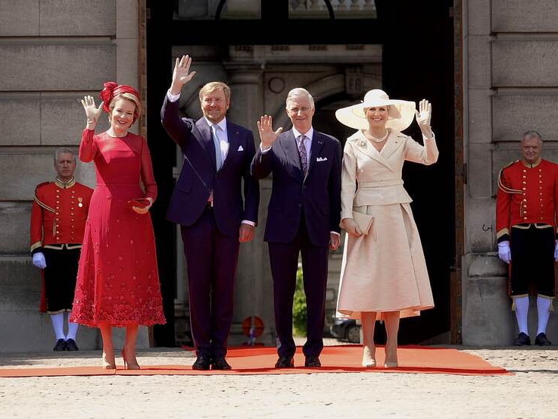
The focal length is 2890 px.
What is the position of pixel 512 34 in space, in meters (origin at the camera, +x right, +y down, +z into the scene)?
(2.10, -1.58, 26.11)

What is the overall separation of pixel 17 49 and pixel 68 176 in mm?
1353

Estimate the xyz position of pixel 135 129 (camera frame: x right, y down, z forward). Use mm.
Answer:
(-1280, -714, 25748)

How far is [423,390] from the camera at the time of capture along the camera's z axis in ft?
52.0

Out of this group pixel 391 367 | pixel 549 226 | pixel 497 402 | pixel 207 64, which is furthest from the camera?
pixel 207 64

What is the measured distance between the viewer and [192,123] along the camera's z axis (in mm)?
19327

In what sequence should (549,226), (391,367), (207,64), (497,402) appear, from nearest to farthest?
(497,402) → (391,367) → (549,226) → (207,64)

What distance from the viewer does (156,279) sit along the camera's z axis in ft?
63.3

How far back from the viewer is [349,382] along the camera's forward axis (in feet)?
55.1

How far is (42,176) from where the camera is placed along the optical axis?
1018 inches

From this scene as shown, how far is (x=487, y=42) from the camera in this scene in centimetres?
2608

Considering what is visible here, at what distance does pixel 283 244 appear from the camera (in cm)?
1914

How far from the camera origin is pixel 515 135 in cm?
2597

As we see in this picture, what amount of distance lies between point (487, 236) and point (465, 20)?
6.60 feet

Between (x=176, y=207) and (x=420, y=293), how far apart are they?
173cm

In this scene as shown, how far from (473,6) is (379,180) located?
702cm

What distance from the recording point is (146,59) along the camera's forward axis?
26311 millimetres

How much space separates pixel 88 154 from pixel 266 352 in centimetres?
452

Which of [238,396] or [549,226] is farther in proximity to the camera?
[549,226]

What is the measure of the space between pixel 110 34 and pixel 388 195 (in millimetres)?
7127

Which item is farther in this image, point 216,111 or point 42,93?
point 42,93

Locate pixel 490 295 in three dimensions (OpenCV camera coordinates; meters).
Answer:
(1.85, 0.75, 25.27)

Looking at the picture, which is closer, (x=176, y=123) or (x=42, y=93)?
(x=176, y=123)
